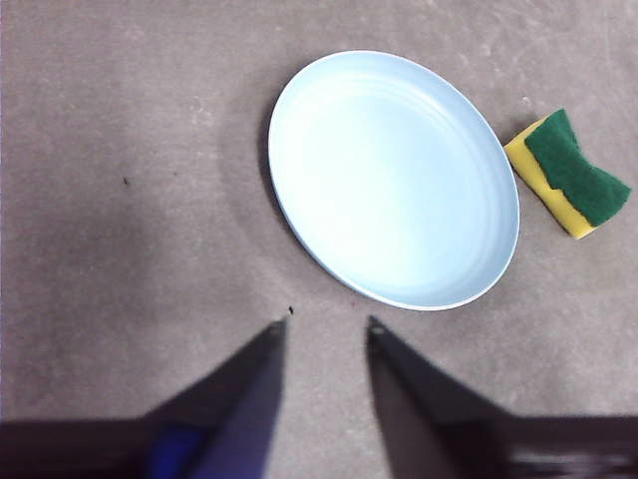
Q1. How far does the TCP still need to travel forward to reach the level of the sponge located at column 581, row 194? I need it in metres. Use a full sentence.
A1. Along the tool axis, the sponge located at column 581, row 194 sits beyond the tool tip by 0.269 metres.

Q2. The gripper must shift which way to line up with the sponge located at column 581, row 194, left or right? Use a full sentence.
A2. Relative to my fingers, the sponge located at column 581, row 194 is on my right.

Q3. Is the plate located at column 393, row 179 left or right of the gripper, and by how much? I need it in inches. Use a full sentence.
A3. Laterally, the plate located at column 393, row 179 lies away from the gripper tips by 2.0 inches right.

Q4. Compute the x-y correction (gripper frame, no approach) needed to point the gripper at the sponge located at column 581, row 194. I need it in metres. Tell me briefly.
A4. Go 0.214 metres right and 0.027 metres down.

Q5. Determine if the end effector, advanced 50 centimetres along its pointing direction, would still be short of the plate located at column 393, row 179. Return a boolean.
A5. false

